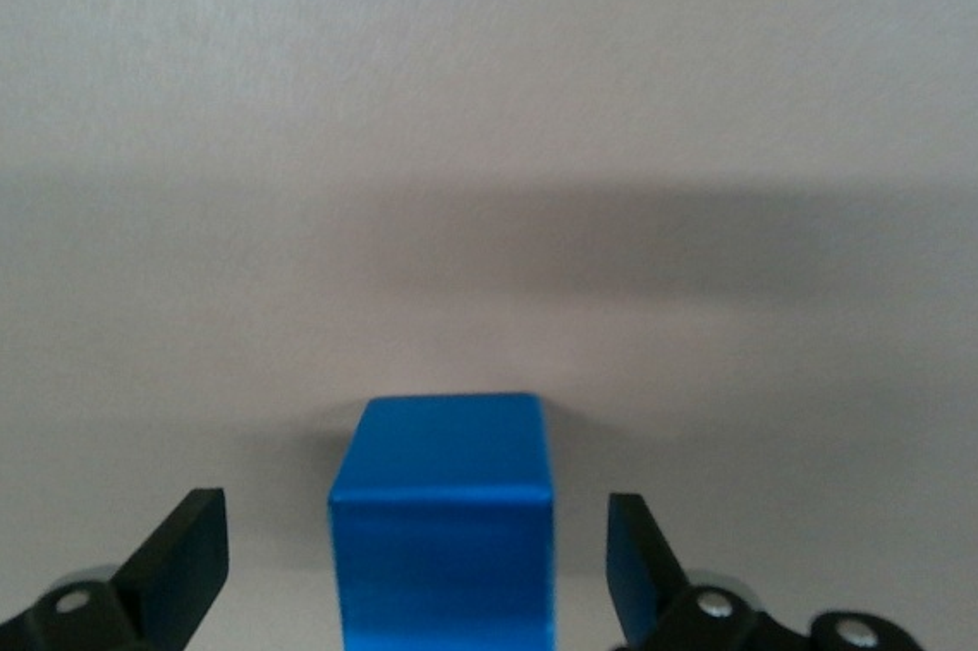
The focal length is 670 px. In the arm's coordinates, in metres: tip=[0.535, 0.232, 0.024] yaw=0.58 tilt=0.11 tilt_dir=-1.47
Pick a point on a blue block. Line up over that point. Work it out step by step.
Blue block: pixel (442, 485)
Going straight down, the gripper lands at: (424, 510)
Offset right in the image ≈ 0.006 m
Offset up in the image ≈ 0.018 m
Image right, in the arm's axes = (cos(yaw), sin(yaw)) = (cos(0.58), sin(0.58)) = (0.836, 0.548)
Image up, in the arm's axes = (-sin(yaw), cos(yaw)) = (-0.548, 0.836)
Move = offset right * image right + offset up * image up = 0.006 * (0.836, 0.548) + 0.018 * (-0.548, 0.836) = (-0.005, 0.018) m
Target = tip + move = (0.535, 0.232) + (-0.005, 0.018) = (0.530, 0.250) m
Distance to move = sqrt((-0.005)^2 + 0.018^2) = 0.019 m
Lined up before moving (within 0.02 m)? 0.019 < 0.02, so yes
